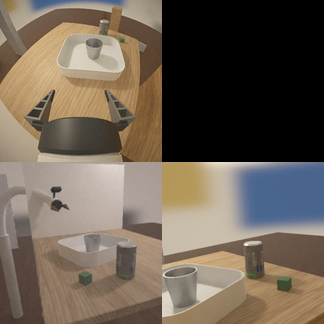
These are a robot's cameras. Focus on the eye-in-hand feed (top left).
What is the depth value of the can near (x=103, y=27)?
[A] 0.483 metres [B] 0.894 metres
A
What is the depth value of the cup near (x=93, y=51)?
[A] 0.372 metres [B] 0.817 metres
A
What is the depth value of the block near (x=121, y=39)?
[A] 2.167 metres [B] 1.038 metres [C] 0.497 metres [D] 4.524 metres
C
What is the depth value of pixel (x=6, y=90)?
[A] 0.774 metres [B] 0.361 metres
B
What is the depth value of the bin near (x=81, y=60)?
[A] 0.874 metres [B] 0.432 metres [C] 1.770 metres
B
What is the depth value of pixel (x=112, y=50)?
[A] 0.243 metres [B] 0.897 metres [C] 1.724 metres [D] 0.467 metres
D
